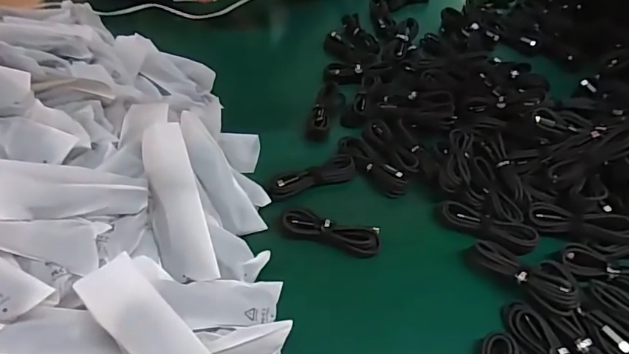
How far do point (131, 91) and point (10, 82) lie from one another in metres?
0.162

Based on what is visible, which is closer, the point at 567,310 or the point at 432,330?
the point at 567,310

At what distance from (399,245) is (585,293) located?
191 millimetres

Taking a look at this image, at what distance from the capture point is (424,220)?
0.540 meters

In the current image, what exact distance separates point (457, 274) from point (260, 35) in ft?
2.390

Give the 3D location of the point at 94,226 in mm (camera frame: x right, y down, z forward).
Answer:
(-191, 43, 393)

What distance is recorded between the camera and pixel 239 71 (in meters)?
1.047

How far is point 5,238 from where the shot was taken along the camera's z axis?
0.355 metres

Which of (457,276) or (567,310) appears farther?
(457,276)

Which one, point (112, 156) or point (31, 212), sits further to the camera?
point (112, 156)

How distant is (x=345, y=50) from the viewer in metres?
0.757

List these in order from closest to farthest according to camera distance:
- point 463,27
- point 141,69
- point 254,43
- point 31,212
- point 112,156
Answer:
point 31,212 → point 112,156 → point 141,69 → point 463,27 → point 254,43

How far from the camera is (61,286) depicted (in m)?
0.361

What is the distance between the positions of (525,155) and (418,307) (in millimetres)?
244

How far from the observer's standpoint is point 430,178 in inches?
22.91

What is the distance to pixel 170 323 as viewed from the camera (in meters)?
0.374

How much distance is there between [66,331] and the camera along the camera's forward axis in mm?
353

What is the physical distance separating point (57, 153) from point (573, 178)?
1.816 ft

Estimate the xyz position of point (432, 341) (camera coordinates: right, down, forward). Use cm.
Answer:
(12.9, 17.9, 49.3)

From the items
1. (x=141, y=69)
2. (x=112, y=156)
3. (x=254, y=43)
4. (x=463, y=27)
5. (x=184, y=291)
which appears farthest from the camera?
(x=254, y=43)

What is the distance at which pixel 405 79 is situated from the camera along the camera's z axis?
28.44 inches

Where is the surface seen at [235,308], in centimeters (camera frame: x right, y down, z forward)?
(-7.3, 12.2, 41.9)

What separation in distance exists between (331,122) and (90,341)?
424 mm
